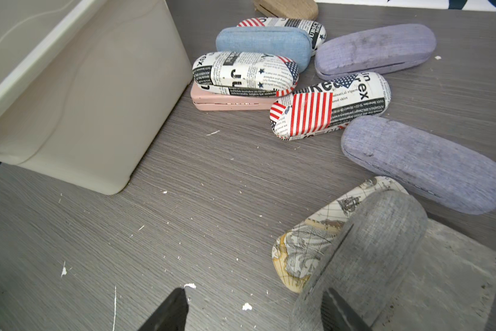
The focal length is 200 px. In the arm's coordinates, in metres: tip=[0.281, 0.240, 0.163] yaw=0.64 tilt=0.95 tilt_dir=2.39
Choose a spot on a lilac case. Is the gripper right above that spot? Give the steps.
Lilac case: at (382, 50)
Going straight down, the gripper lands at: (288, 293)
Offset right in the image ≈ 0.148 m
Offset up in the image ≈ 0.275 m
Image right, in the arm's axes = (cos(yaw), sin(yaw)) = (cos(0.64), sin(0.64)) = (0.802, 0.597)
Image up, in the arm's axes = (-sin(yaw), cos(yaw)) = (-0.597, 0.802)
Move = offset right × image right + offset up × image up = 0.148 × (0.802, 0.597) + 0.275 × (-0.597, 0.802) = (-0.045, 0.309) m
Goal = tip + move = (0.281, 0.240) + (-0.045, 0.309) = (0.236, 0.549) m
Distance to move = √((-0.045)² + 0.309²) = 0.312 m
Lined up (within 0.02 m)? 0.312 ≥ 0.02, so no
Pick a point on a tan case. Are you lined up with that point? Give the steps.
Tan case: at (292, 13)
Going straight down, the gripper lands at: (288, 293)
Offset right in the image ≈ 0.035 m
Offset up in the image ≈ 0.405 m
Image right, in the arm's axes = (cos(yaw), sin(yaw)) = (cos(0.64), sin(0.64)) = (0.802, 0.597)
Image up, in the arm's axes = (-sin(yaw), cos(yaw)) = (-0.597, 0.802)
Move = offset right × image right + offset up × image up = 0.035 × (0.802, 0.597) + 0.405 × (-0.597, 0.802) = (-0.214, 0.346) m
Goal = tip + move = (0.281, 0.240) + (-0.214, 0.346) = (0.067, 0.586) m
Distance to move = √((-0.214)² + 0.346²) = 0.407 m
Lined up (within 0.02 m)? 0.407 ≥ 0.02, so no
